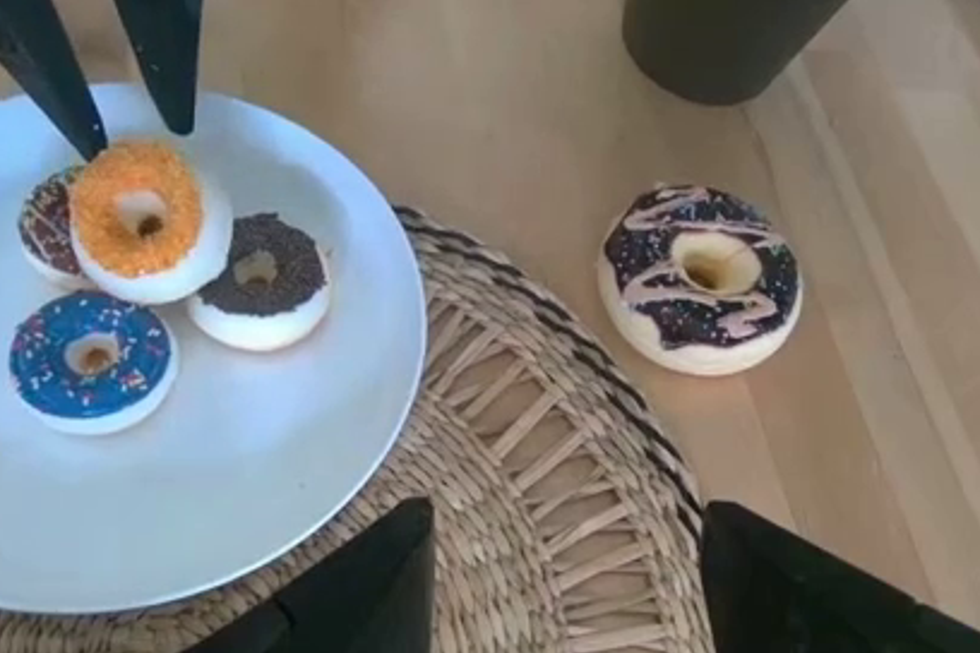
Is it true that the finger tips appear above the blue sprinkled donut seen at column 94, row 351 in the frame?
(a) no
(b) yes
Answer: a
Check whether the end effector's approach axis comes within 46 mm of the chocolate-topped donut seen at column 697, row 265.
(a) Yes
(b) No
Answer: b
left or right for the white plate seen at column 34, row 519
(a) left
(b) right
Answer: a
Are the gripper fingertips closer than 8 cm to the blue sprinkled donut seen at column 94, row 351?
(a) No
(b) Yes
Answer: a
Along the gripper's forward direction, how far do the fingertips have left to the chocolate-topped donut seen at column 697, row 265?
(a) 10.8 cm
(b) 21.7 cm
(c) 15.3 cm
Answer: b
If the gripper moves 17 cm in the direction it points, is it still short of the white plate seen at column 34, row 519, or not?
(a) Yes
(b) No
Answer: b
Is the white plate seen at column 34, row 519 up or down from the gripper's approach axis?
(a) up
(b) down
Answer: b
